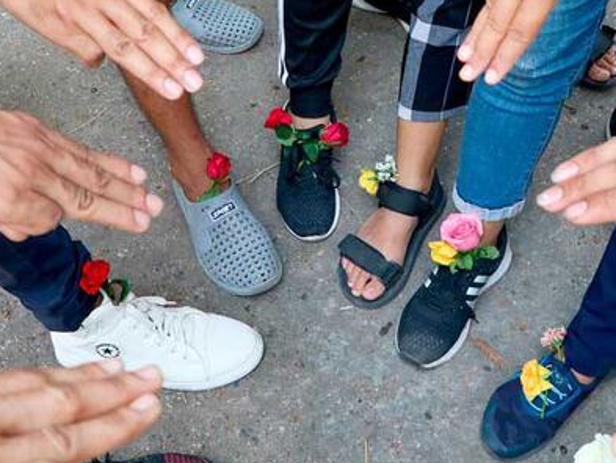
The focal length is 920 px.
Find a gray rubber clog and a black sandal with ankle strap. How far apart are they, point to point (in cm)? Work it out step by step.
Gray rubber clog: pixel (231, 244), depth ≈ 125.6 cm
Black sandal with ankle strap: pixel (375, 256), depth ≈ 123.5 cm
Gap in the image plane ≈ 19.7 cm
Depth gap = 125.6 - 123.5 = 2.1 cm
Total distance = √(gap in the image plane² + depth gap²) = √(19.7² + 2.1²) = 19.8 cm
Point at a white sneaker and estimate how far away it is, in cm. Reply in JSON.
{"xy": [163, 342], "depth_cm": 115.3}
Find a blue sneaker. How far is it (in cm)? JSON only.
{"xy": [532, 407], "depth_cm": 110.2}
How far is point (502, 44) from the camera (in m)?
0.877
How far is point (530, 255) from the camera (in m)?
1.294
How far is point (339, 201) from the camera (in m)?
1.345
